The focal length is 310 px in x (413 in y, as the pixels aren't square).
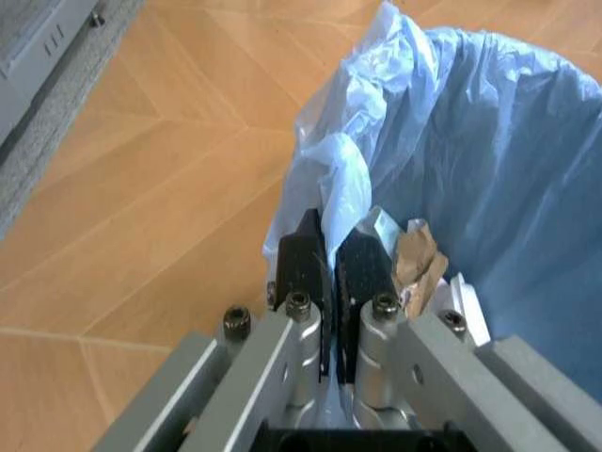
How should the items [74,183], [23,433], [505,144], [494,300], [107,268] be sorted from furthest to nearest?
[74,183]
[107,268]
[23,433]
[494,300]
[505,144]

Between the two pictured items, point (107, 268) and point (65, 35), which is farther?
point (65, 35)

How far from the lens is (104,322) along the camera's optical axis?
499 mm

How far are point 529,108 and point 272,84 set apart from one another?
0.679 metres

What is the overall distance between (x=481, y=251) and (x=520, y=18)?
1.125 metres

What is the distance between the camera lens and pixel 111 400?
448mm

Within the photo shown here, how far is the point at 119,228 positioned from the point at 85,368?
197 mm

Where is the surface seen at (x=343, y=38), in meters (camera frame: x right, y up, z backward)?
(0.135, 0.425, -0.910)

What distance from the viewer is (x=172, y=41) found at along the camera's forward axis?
858 mm

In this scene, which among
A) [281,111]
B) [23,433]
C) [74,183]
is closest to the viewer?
[23,433]

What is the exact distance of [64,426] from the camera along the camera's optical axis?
43.1cm

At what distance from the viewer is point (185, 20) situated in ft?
2.991

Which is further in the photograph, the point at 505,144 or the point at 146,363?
the point at 146,363

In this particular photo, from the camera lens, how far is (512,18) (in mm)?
1020

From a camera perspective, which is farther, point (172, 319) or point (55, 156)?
point (55, 156)

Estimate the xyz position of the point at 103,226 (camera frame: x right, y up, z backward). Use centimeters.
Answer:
(-37.0, 0.3, -57.9)

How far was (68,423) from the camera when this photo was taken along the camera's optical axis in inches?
17.05

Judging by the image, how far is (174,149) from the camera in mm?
675

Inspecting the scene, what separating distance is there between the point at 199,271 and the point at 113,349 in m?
0.159

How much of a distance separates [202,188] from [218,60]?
34.4 centimetres

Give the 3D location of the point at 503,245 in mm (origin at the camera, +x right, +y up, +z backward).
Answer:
(155, -9, -230)

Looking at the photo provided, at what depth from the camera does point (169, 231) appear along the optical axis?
22.90 inches

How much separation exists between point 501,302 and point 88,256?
2.038ft
